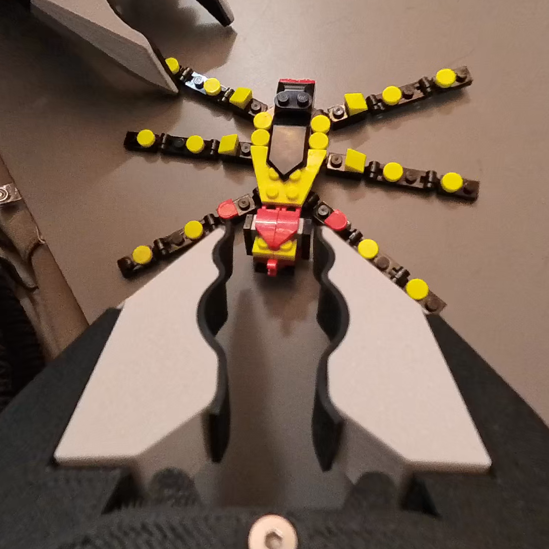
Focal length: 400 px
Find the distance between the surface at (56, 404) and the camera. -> ~0.072m
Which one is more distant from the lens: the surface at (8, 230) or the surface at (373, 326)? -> the surface at (8, 230)
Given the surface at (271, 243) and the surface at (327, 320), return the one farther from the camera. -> the surface at (271, 243)
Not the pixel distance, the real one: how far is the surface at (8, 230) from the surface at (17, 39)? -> ~0.107m
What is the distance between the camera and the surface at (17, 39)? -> ~0.214m
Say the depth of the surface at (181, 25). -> ~0.207m
